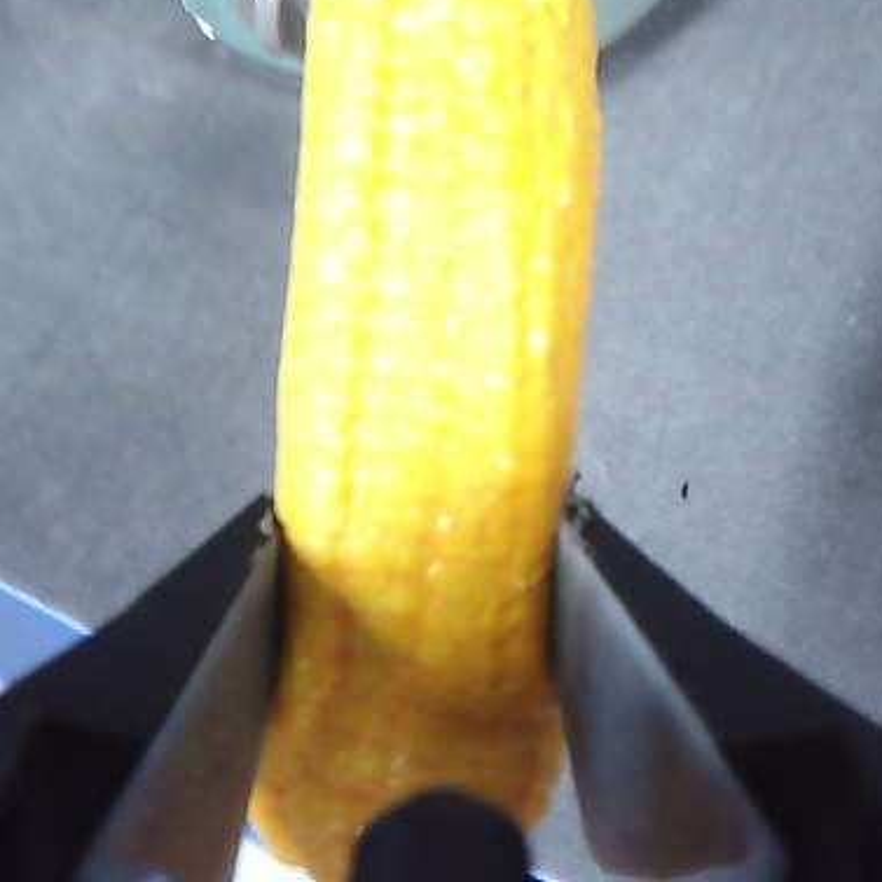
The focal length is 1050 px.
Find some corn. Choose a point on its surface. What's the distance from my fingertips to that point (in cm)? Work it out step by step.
Where the fingertips would meet: at (427, 520), depth ≈ 13.4 cm
Corn: at (433, 298), depth ≈ 11.3 cm
Ahead = object depth - fingertip depth = 11.3 - 13.4 = -2.1 cm
Right of the fingertips ≈ 0.1 cm
Down from the fingertips ≈ -2.8 cm
Straight-line distance = √(ahead² + right² + down²) = √((-2.1)² + 0.1² + (-2.8)²) = 3.5 cm
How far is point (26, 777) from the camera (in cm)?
6.0
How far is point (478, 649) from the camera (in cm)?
11.5
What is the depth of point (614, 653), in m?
0.102
